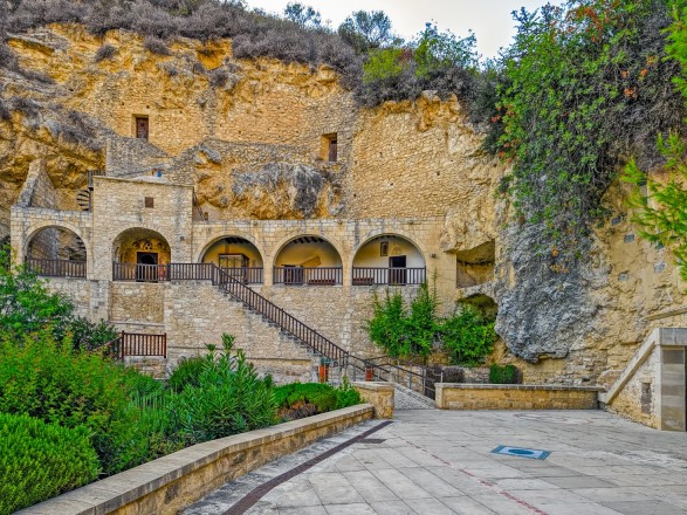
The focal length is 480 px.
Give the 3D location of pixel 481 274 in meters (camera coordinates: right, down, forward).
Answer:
(5.44, 0.67, 19.28)

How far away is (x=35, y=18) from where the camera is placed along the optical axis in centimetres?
2383

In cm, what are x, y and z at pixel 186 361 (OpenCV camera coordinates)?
(-471, 311, 1428)

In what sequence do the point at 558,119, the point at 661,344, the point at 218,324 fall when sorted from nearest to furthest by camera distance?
the point at 661,344, the point at 558,119, the point at 218,324

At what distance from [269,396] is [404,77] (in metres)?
20.5

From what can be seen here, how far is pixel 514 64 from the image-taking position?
14.6 metres

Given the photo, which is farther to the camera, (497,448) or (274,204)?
(274,204)

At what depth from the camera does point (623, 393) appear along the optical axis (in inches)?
417

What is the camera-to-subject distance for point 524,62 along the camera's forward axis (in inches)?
530

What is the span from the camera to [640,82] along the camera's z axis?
1084cm

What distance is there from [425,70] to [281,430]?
66.1ft

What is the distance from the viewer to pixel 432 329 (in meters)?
16.6

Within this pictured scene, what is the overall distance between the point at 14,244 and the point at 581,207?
64.2 ft

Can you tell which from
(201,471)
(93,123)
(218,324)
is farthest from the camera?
(93,123)

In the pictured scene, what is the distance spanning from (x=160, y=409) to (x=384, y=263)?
651 inches

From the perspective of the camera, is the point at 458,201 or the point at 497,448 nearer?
the point at 497,448

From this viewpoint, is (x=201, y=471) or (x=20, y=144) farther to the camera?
(x=20, y=144)

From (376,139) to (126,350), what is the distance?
15.2 meters

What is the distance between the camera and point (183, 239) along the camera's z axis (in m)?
19.9

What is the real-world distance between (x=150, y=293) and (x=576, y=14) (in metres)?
16.5

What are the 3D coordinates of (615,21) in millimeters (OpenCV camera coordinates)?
(6371, -5544, 11588)

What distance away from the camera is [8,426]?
109 inches

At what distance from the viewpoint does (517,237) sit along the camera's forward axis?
591 inches
